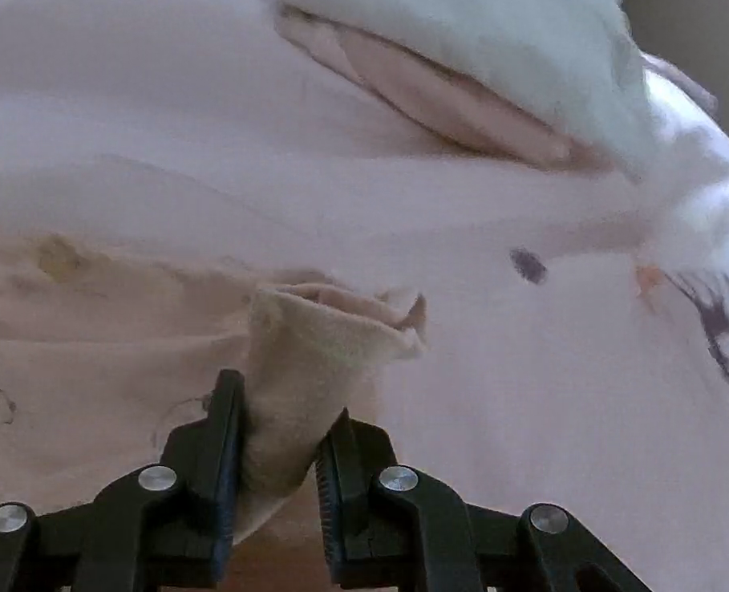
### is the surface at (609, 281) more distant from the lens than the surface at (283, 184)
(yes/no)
Yes

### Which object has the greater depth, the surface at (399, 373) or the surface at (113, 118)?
The surface at (113, 118)

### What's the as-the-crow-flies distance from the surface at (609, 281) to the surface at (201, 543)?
27.7 cm

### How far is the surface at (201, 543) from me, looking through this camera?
6.7 cm

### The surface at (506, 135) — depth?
29.4 cm

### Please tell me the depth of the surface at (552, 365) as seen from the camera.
21.9 cm

